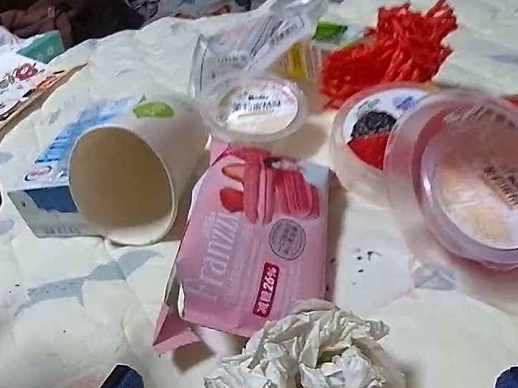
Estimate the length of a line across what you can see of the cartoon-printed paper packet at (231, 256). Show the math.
True size: about 6.5 cm
Edges: (180, 242), (325, 283)
Size in pixels = sqrt((325 - 180)^2 + (283 - 242)^2) = 151 px
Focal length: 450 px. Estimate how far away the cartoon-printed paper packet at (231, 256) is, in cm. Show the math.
Distance from the camera = focal length * true size / size in pixels = 450 * 6.5 / 151 = 19.4 cm
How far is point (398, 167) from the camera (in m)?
0.195
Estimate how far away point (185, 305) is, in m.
0.166
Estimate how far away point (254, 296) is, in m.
0.173
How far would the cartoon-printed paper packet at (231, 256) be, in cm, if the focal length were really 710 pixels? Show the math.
Distance from the camera = focal length * true size / size in pixels = 710 * 6.5 / 151 = 30.6 cm
